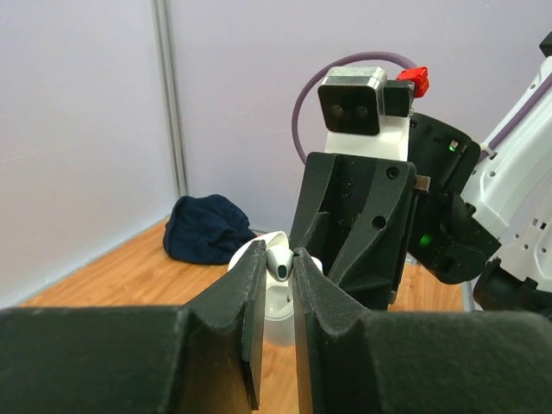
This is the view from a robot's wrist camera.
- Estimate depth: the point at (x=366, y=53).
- 64.0 cm.
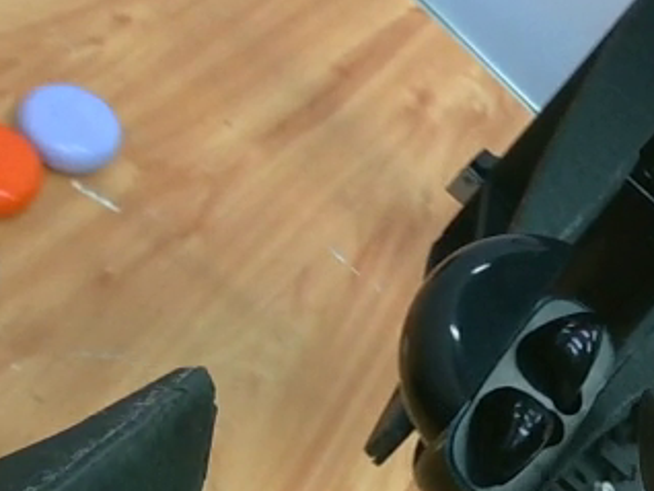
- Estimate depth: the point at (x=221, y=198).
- 47.3 cm.
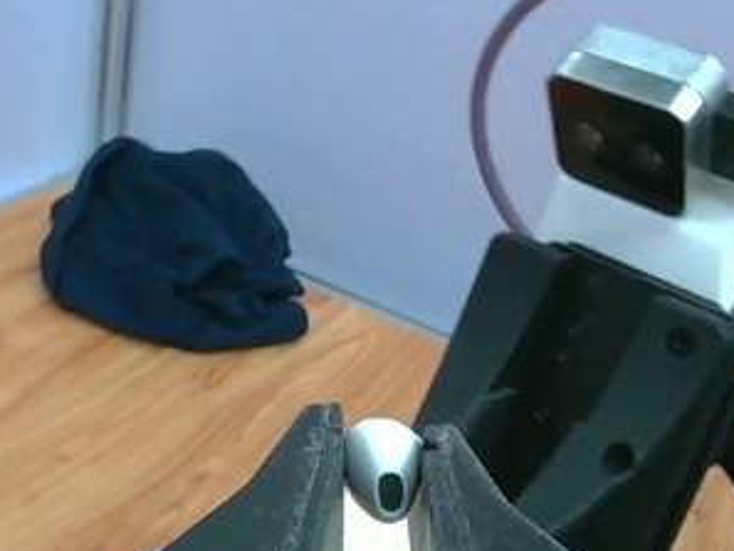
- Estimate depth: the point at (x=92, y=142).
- 98.0 cm.
